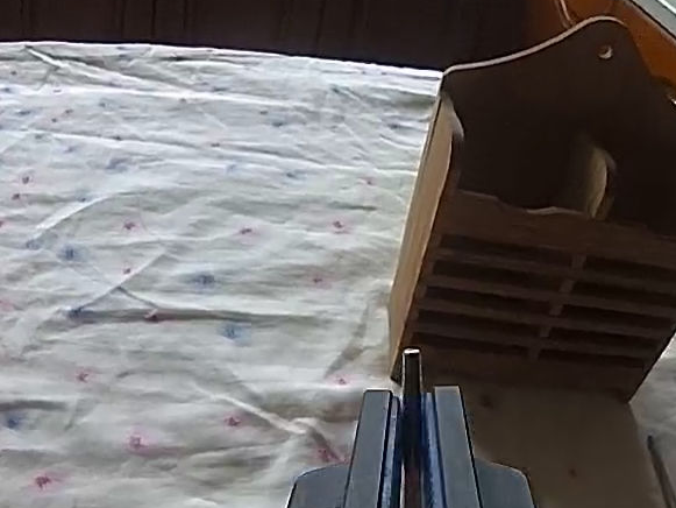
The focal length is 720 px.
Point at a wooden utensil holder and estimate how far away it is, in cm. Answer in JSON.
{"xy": [569, 220], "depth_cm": 31.0}
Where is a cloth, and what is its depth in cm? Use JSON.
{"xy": [91, 304], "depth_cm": 35.3}
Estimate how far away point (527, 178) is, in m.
0.36
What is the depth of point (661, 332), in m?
0.36
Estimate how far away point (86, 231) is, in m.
0.40
